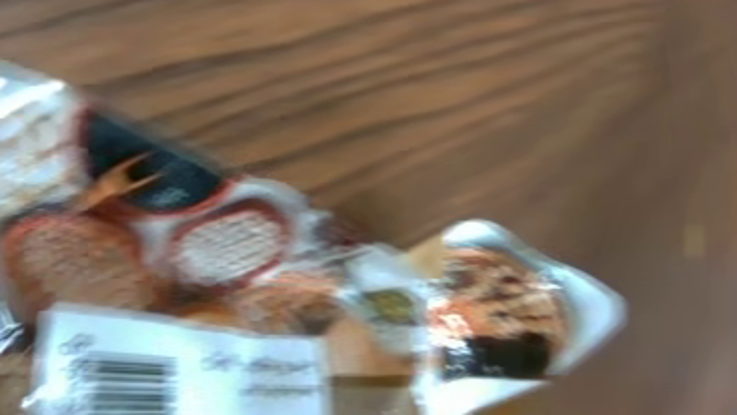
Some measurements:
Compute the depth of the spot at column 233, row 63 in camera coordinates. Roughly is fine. 12 cm
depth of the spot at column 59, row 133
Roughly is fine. 9 cm
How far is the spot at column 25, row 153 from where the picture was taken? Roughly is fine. 9 cm
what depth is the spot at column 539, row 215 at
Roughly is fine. 22 cm
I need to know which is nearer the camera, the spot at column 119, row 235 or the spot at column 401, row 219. the spot at column 119, row 235
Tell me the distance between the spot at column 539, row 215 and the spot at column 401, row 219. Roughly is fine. 7 cm
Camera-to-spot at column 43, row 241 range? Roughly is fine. 9 cm
